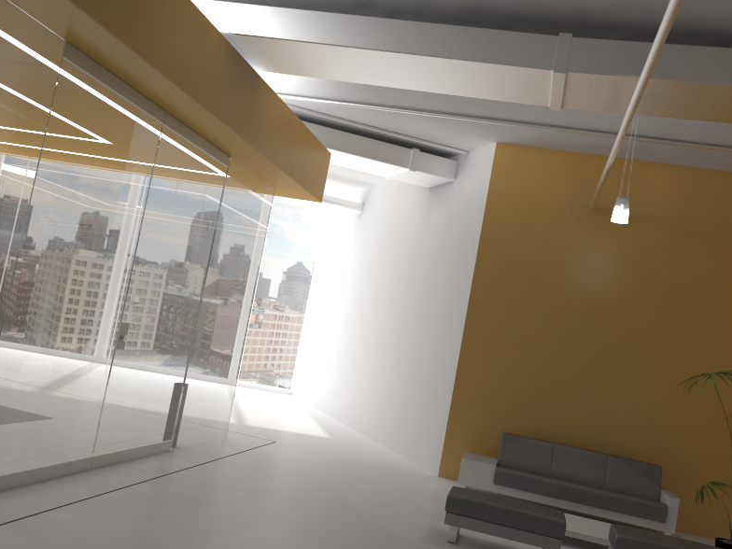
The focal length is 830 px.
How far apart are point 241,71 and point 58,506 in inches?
165

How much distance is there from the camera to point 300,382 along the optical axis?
59.3 feet

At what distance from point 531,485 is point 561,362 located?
5.97ft

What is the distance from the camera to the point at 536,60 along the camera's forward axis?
22.3 feet

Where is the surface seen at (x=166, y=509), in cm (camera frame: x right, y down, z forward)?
(-155, 183, 643)

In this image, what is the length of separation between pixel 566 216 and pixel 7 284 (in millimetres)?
7415

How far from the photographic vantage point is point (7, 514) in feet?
17.9

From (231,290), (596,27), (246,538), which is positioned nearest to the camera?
(246,538)

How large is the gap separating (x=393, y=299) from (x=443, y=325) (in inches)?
85.9

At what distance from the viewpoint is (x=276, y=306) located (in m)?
18.5

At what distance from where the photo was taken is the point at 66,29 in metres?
5.54

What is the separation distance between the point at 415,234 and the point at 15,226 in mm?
8376

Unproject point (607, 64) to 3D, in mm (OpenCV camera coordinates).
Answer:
(1932, -1682, 6699)

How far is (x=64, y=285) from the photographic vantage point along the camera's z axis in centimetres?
636

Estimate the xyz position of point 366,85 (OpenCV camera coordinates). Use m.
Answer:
(0.00, -2.23, 9.71)

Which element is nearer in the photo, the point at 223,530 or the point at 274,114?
the point at 223,530

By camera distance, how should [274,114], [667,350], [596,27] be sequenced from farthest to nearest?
[667,350]
[274,114]
[596,27]

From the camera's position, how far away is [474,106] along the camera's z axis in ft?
32.2

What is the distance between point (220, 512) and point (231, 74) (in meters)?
3.86

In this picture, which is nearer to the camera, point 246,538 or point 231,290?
point 246,538

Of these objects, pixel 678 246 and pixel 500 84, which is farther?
pixel 678 246

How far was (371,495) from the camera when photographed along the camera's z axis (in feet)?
28.5

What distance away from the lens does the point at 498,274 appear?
434 inches
